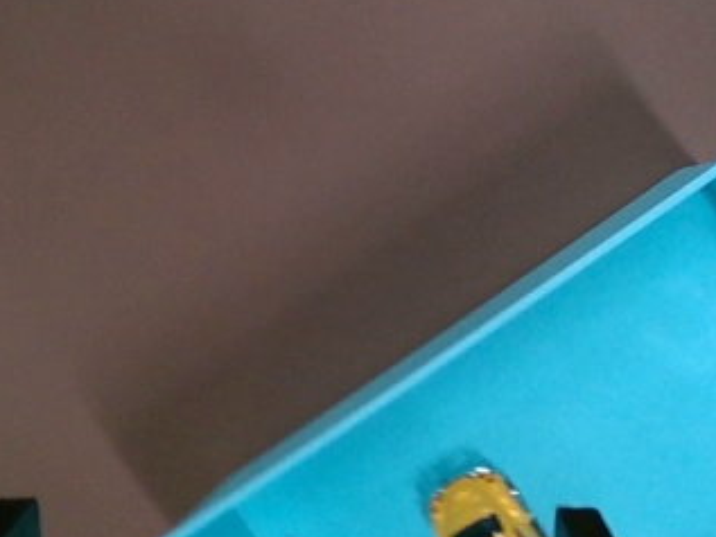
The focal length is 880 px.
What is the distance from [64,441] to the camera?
49.2cm

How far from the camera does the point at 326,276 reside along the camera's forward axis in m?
0.454

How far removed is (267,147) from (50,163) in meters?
0.120

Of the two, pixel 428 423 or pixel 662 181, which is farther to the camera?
pixel 428 423

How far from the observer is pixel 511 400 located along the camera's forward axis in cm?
45.0

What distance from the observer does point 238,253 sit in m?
0.459

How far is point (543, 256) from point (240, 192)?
158 mm

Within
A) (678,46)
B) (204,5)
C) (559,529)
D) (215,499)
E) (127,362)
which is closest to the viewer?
(559,529)

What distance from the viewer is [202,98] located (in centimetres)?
44.9

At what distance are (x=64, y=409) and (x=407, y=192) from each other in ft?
0.740

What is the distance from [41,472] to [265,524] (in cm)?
13.1

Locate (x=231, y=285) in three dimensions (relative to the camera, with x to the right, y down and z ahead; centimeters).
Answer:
(-6.7, 0.8, 46.3)

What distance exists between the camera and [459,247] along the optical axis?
44.1 centimetres

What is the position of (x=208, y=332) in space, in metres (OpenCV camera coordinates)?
(-0.079, 0.034, 0.469)

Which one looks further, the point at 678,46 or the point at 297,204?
the point at 297,204

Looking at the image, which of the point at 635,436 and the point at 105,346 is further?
the point at 105,346

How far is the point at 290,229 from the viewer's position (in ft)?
1.487

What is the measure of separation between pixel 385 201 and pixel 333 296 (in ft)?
0.185

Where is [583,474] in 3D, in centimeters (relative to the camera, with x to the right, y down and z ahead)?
(11.4, 10.4, 45.0)

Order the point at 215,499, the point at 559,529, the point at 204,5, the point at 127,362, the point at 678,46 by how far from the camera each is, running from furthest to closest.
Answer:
the point at 127,362
the point at 204,5
the point at 678,46
the point at 215,499
the point at 559,529

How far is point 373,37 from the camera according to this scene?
1.414 ft

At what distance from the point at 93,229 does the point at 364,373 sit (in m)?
0.164

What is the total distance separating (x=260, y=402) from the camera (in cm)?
47.1
